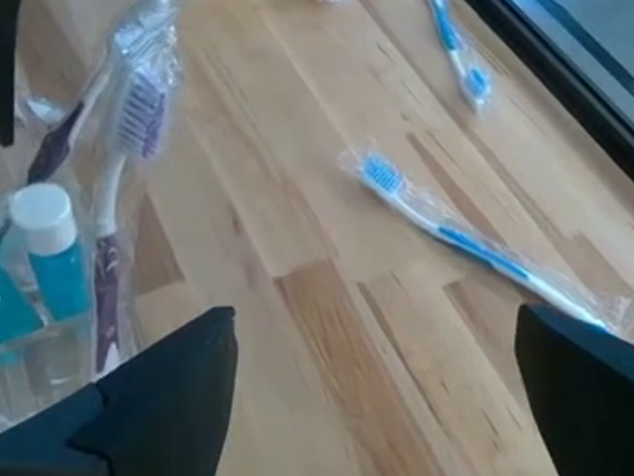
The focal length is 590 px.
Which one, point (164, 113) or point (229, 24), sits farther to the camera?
point (229, 24)

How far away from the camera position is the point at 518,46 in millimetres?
477

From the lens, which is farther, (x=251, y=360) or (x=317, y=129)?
(x=317, y=129)

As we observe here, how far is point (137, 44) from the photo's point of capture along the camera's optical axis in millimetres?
167

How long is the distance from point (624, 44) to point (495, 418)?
2.165 meters

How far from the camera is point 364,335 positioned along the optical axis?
329 millimetres

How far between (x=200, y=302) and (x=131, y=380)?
10.05 inches

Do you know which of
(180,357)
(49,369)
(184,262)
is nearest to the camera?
(180,357)

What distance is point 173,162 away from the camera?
374mm

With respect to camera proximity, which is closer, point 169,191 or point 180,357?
point 180,357

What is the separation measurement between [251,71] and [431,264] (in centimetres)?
19.4

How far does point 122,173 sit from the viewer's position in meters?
0.189

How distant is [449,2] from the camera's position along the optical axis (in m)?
0.502

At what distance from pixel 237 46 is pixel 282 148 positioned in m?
0.103

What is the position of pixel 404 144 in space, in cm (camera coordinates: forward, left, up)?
(41.0, -6.1, 6.6)

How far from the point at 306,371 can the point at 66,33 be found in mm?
301

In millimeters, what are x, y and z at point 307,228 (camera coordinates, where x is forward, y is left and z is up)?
(362, 5, 6)

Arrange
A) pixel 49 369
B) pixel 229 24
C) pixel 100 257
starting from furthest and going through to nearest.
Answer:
1. pixel 229 24
2. pixel 49 369
3. pixel 100 257

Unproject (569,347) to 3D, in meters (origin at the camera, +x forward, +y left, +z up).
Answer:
(0.086, -0.037, -0.016)

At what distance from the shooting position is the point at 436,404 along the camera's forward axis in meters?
0.313

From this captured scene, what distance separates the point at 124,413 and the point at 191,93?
36.8 centimetres

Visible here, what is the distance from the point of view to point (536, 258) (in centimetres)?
37.3

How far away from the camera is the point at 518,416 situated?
12.44 inches
